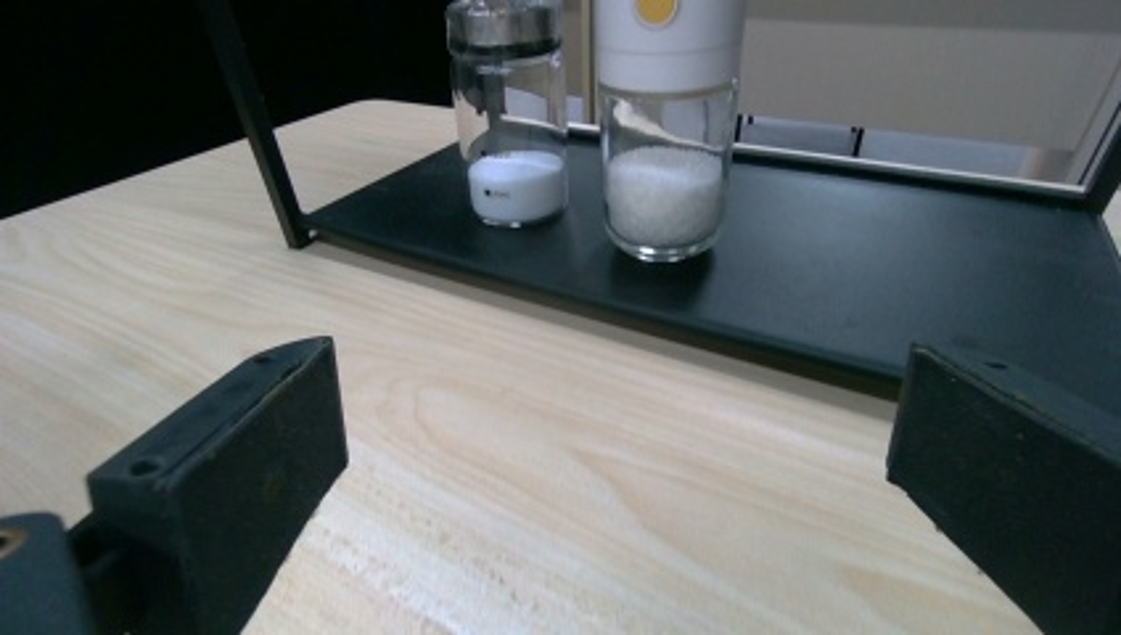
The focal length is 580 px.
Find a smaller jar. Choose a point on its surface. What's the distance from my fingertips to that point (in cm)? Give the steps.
Where the fingertips would meet: pixel (605, 351), depth ≈ 11.2 cm
Smaller jar: pixel (503, 33), depth ≈ 26.1 cm
Forward = object depth - fingertip depth = 26.1 - 11.2 = 14.9 cm
Right of the fingertips ≈ -3.4 cm
Down from the fingertips ≈ -13.6 cm
Total distance = √(forward² + right² + down²) = √(14.9² + (-3.4)² + (-13.6)²) = 20.5 cm
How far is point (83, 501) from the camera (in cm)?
18.7
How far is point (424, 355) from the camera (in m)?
0.24
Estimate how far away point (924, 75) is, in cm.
128.6
